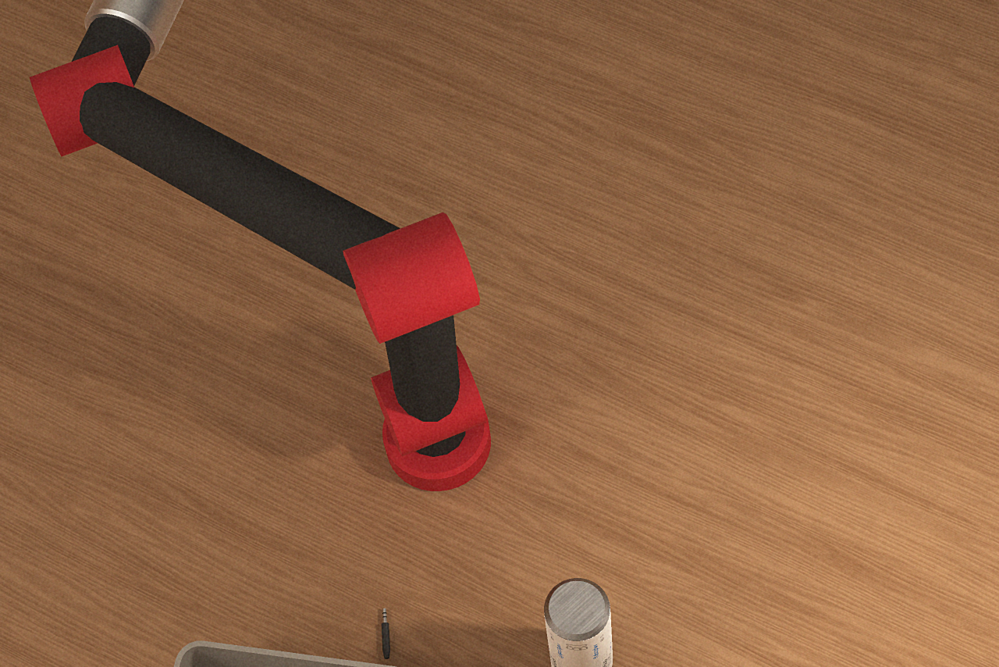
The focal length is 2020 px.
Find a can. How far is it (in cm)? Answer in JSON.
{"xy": [578, 625], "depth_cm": 160.7}
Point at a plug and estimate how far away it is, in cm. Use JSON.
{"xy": [385, 635], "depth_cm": 174.8}
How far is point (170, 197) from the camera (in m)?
1.979
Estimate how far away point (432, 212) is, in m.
1.951
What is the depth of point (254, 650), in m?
1.671
